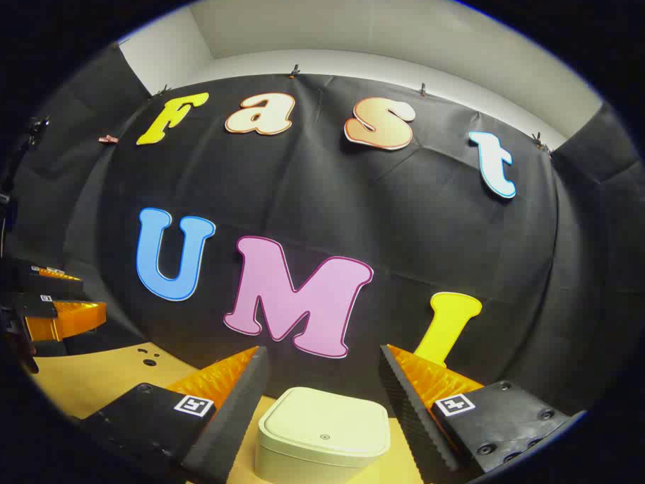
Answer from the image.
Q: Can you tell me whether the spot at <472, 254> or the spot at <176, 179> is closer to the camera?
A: spot at <472, 254>
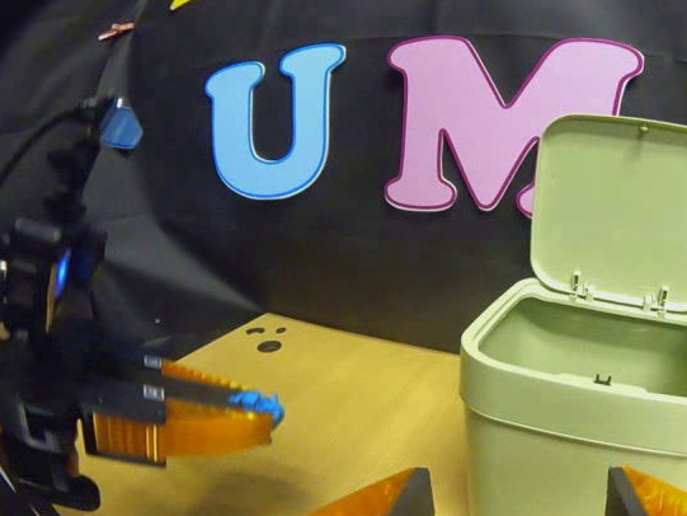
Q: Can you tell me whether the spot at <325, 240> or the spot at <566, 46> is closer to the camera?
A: spot at <566, 46>
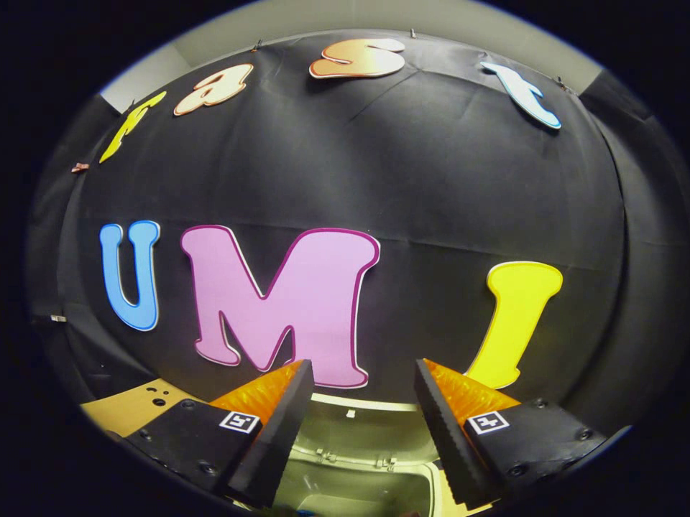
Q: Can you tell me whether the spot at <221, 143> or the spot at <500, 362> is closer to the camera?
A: spot at <500, 362>
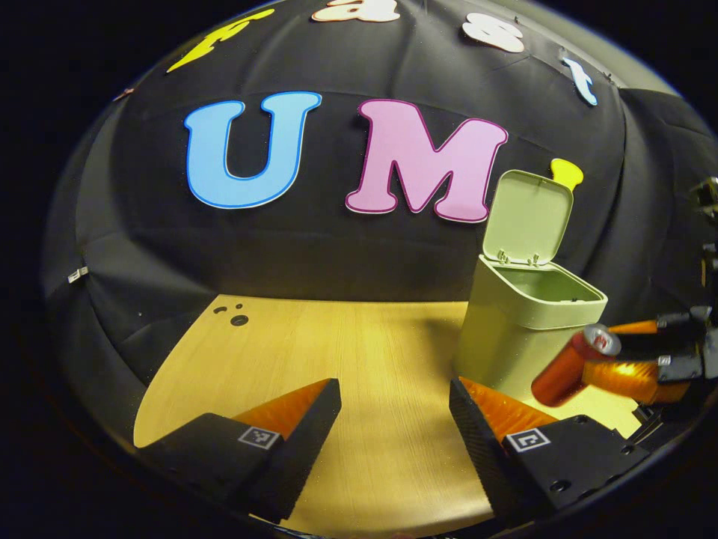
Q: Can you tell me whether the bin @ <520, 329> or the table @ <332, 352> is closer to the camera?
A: bin
